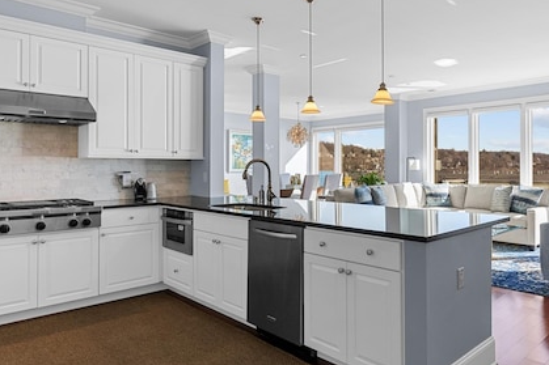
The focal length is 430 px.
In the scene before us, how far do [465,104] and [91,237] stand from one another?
22.1 ft

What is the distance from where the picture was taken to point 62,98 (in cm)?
397

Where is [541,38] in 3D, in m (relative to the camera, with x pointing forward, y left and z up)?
(4.64, -3.09, 1.67)

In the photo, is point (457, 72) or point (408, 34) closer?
point (408, 34)

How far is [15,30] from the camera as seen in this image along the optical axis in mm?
3778

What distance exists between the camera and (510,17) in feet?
13.3

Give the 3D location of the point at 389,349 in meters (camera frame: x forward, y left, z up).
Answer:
(2.19, -0.60, -0.86)

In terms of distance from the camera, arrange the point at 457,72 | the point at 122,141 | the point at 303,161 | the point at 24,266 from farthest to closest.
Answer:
the point at 303,161 → the point at 457,72 → the point at 122,141 → the point at 24,266

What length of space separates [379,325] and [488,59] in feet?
15.7

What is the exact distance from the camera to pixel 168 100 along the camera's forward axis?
469 cm

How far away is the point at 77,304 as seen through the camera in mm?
4020

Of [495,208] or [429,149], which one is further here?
[429,149]

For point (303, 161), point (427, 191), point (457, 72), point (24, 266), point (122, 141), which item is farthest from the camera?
point (303, 161)

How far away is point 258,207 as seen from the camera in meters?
3.58

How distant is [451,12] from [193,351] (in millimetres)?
3681

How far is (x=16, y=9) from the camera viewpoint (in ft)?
12.9

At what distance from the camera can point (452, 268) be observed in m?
2.22

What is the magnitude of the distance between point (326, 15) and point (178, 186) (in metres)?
2.52

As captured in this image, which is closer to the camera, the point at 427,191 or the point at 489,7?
the point at 489,7

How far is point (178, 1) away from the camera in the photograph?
13.1 ft

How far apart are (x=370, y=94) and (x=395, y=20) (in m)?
4.34

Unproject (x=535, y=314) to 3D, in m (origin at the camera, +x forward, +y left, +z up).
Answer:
(3.35, -2.15, -1.09)

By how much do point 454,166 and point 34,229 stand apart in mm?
7109
